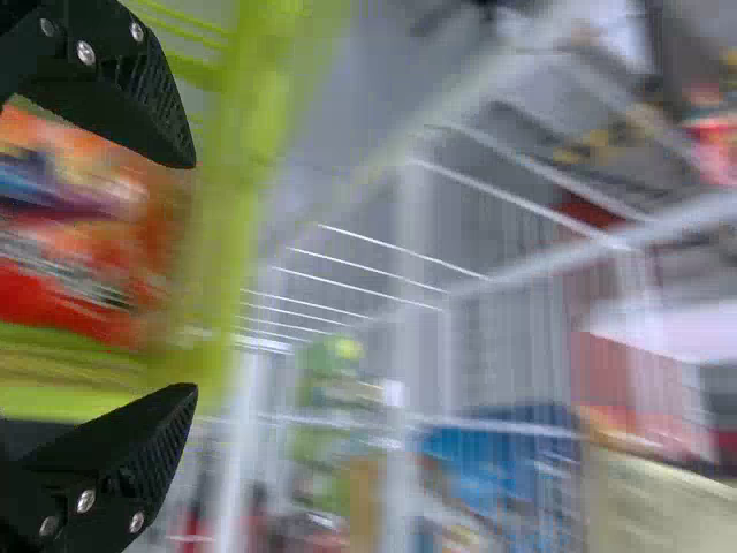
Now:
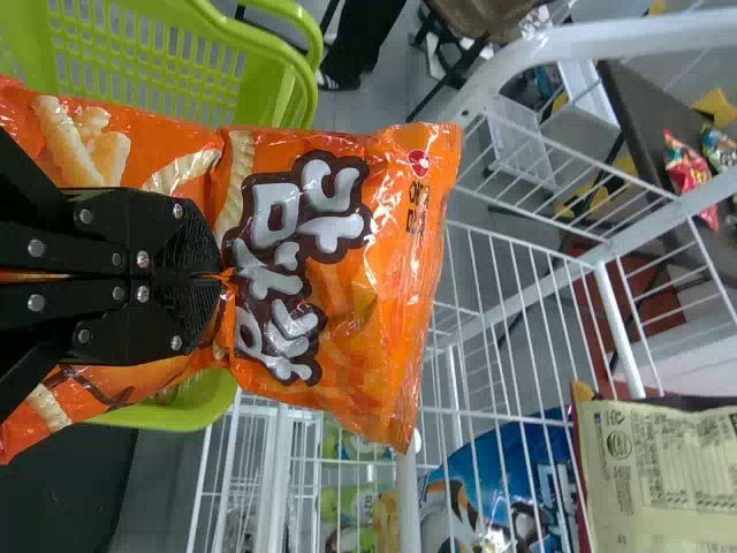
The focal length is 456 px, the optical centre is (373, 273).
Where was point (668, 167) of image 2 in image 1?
[698, 128]
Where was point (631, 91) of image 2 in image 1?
[675, 33]
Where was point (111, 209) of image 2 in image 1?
moved
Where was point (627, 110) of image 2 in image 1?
[666, 55]
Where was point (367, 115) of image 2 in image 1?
[378, 21]
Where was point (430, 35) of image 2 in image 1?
out of view
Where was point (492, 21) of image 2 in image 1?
out of view
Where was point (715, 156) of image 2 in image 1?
out of view
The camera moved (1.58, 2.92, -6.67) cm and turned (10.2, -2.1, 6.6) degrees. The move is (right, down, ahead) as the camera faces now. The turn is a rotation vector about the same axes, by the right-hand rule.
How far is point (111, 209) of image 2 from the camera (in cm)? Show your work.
Match in image 1: it moved, so can't triangulate
Estimated depth ≈ 12.0 cm
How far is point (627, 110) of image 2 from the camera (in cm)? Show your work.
Match in image 1: (666, 55)
Lens distortion: small
Without the rotation = (666, 55) rotated by (-10.2, 2.1, -6.6) degrees = (647, 113)
Shift in x = 647 − 627 = 20 px
Pixels from centre = 647 − 373 = 274 px
Depth = (focal length × move right − pixels from centre × move ahead) / shift = (456 × 1.58 − 274 × (-6.67)) / 20 = (720.48 − (-1827.58)) / 20 = 2548.06 / 20 = 127.4 cm
